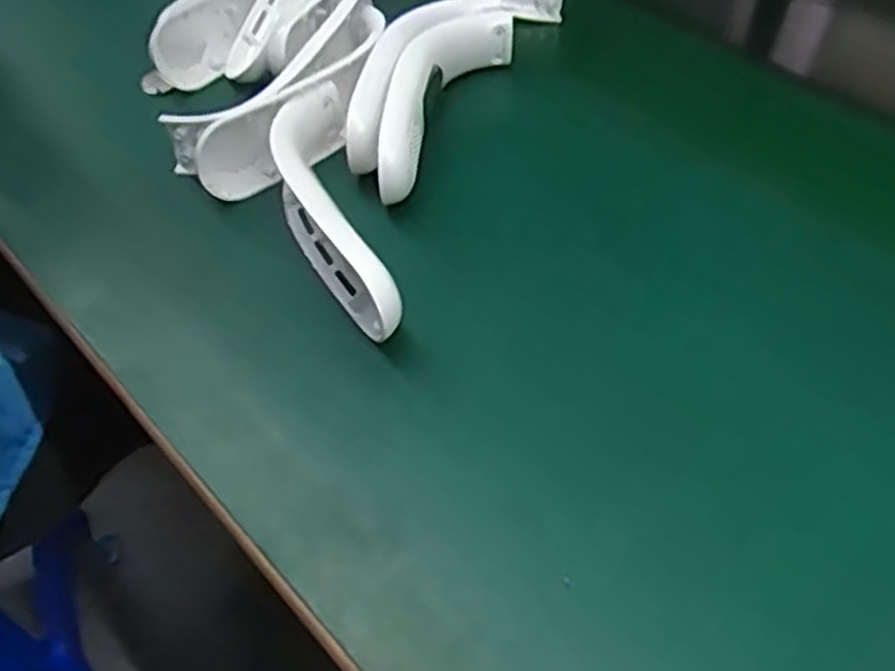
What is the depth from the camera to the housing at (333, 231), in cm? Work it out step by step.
Edges: (300, 93), (376, 344)
Real size parallel to the image plane: about 15.0 cm
Size in the image = sqrt((376 - 300)^2 + (344 - 93)^2) = 262 px
Focal length: about 780 px
Depth = focal length * real size / size in the image = 780 * 15.0 / 262 = 44.7 cm
